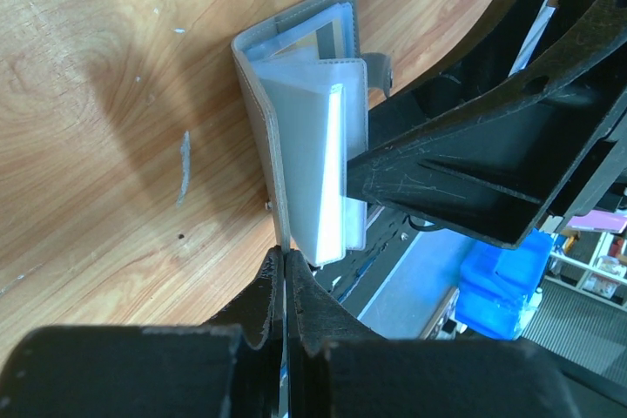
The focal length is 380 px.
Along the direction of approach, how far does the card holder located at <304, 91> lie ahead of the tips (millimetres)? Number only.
40
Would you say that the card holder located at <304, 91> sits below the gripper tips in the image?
no
